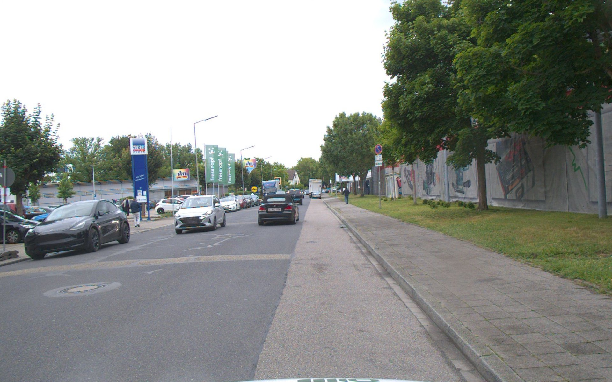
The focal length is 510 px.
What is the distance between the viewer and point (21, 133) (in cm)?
2589

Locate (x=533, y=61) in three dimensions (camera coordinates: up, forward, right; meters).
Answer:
(3.05, 13.02, 5.62)

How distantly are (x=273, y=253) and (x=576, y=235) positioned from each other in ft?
22.0

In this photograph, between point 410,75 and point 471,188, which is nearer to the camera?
point 410,75

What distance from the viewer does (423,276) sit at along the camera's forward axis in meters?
8.23

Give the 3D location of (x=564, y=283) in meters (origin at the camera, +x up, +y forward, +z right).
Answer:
(-1.22, 6.88, 3.38)

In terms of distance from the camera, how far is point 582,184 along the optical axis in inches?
670

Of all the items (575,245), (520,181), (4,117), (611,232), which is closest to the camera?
(575,245)

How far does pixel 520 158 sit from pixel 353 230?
820 centimetres

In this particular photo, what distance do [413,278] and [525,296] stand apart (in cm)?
205

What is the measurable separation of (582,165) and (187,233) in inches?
585

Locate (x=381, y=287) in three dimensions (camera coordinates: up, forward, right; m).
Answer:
(-1.51, 8.18, 1.12)

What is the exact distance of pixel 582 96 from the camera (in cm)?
1136

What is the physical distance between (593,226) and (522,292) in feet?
20.7

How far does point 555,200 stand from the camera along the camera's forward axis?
19.0m

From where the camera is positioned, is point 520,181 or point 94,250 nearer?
point 94,250

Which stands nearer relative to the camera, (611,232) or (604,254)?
(604,254)

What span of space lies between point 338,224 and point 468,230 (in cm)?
1050

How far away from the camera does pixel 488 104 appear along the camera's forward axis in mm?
11728

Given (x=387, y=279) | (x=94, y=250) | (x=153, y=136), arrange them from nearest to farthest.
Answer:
(x=387, y=279) → (x=94, y=250) → (x=153, y=136)

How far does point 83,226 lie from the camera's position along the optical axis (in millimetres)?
15272

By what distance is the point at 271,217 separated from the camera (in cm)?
2254

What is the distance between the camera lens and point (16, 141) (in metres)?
25.6
